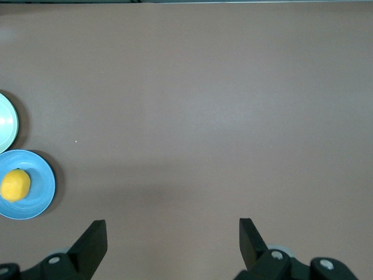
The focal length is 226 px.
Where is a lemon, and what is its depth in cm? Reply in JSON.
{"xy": [15, 185], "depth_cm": 58.9}
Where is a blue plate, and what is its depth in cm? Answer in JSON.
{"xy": [43, 195], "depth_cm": 64.1}
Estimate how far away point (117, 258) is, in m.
0.663
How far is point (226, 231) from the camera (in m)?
0.657
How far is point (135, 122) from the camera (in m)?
0.641
